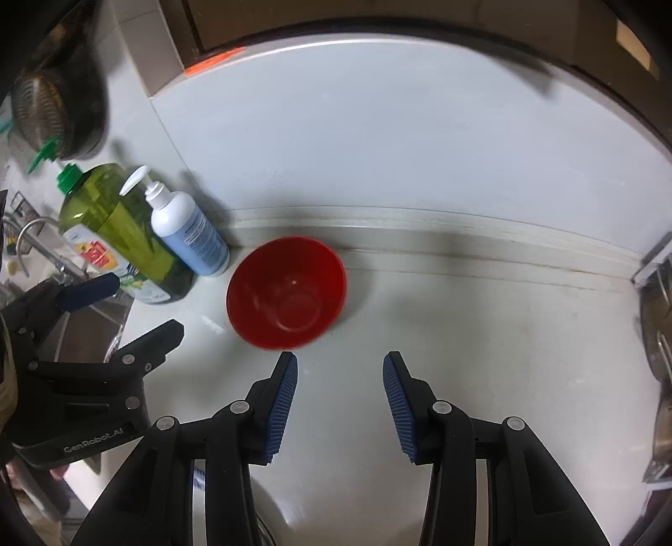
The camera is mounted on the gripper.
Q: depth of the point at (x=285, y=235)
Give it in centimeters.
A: 31.8 centimeters
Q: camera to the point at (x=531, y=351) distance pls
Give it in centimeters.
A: 23.6 centimeters
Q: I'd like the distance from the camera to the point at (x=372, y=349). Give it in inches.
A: 10.4 inches
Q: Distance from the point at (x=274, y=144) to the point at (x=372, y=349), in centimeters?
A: 22.8 centimeters
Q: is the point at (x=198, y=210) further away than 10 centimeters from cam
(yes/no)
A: yes
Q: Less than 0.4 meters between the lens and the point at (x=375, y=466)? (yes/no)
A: yes
